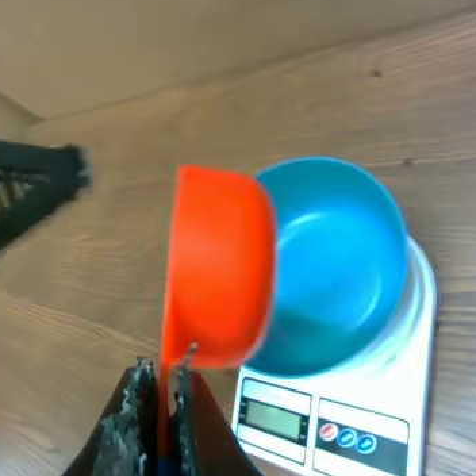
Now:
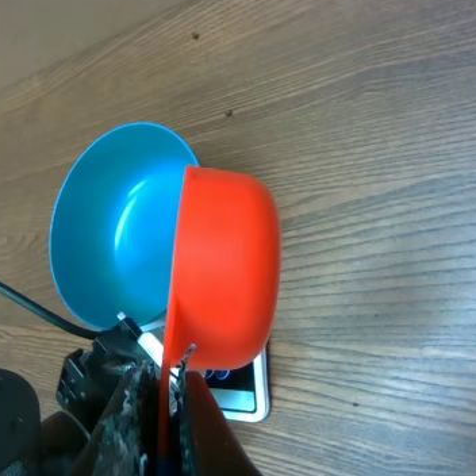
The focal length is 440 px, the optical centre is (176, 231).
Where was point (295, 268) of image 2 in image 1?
[472, 350]
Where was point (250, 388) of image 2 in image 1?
[400, 474]
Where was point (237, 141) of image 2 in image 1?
[414, 193]
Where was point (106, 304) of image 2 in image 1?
hidden
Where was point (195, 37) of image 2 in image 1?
[375, 74]
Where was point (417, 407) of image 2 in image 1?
out of view
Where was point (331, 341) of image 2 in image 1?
out of view
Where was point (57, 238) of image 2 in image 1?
hidden
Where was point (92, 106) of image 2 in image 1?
[242, 126]
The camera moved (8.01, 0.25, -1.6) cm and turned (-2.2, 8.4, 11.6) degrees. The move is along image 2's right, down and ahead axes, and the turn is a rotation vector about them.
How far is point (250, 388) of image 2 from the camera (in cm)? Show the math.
In image 1: (400, 474)
Lens distortion: small
Without the rotation = (400, 474) rotated by (2.2, -8.4, -11.6) degrees = (359, 398)
Shift in x = 359 - 250 = 109 px
Pixels from centre = 359 - 176 = 183 px
Depth = (focal length × move right - pixels from centre × move ahead) / shift = (440 × 8.01 - 183 × (-1.6)) / 109 = (3524.4 - (-292.8)) / 109 = 3817.2 / 109 = 35.0 cm
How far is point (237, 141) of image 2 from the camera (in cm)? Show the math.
In image 1: (414, 193)
Lens distortion: small
Without the rotation = (414, 193) rotated by (2.2, -8.4, -11.6) degrees = (325, 141)
Shift in x = 325 - 237 = 88 px
Pixels from centre = 325 - 176 = 149 px
Depth = (focal length × move right - pixels from centre × move ahead) / shift = (440 × 8.01 - 149 × (-1.6)) / 88 = (3524.4 - (-238.4)) / 88 = 3762.8 / 88 = 42.8 cm
